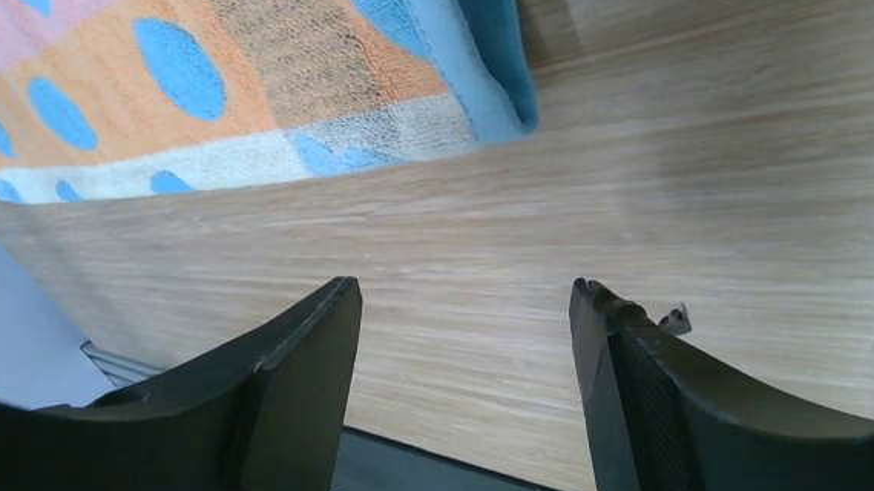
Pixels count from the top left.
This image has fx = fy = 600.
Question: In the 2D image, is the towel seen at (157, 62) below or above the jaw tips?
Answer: In the 2D image, the towel seen at (157, 62) is above the jaw tips.

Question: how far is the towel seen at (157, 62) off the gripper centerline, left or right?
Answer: That's 128 mm to the left.

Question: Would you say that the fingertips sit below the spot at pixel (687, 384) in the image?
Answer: No.

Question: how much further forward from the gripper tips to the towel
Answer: Still 122 mm.

